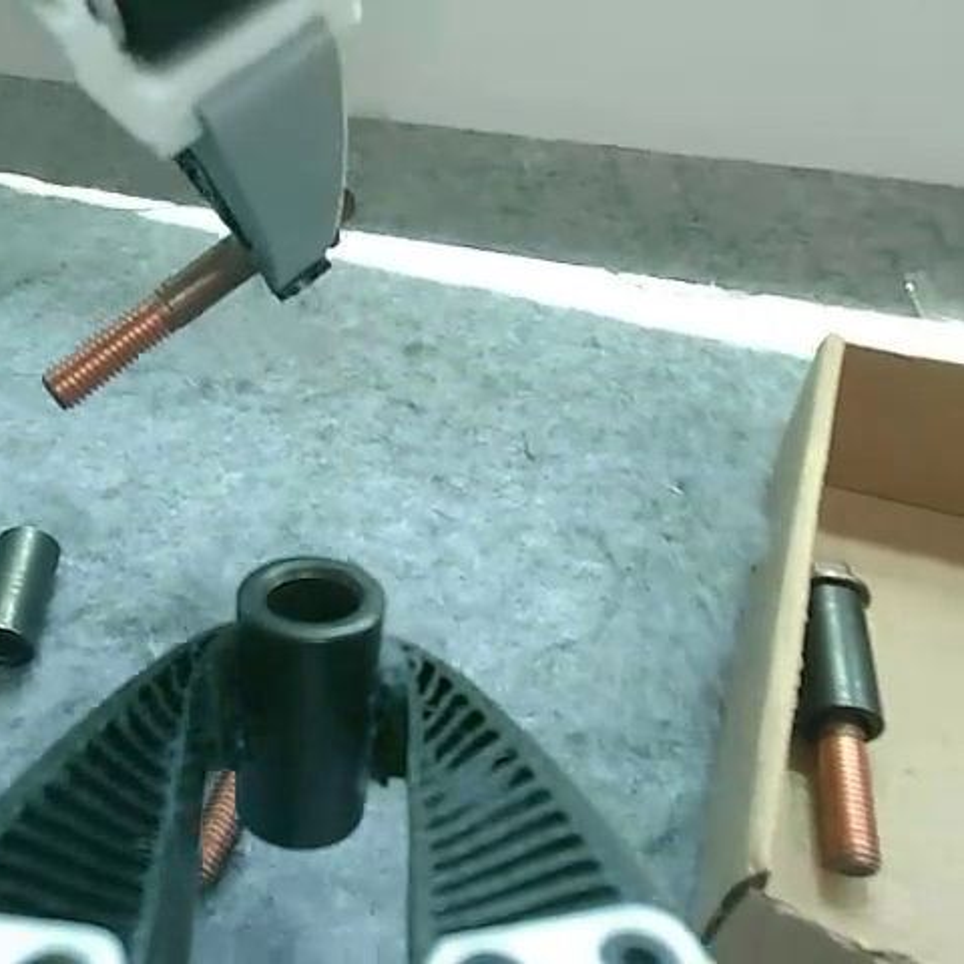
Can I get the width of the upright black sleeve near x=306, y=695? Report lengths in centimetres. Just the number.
1.8
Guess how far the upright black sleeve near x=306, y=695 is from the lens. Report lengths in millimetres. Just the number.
112
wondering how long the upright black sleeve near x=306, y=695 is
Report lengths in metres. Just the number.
0.040
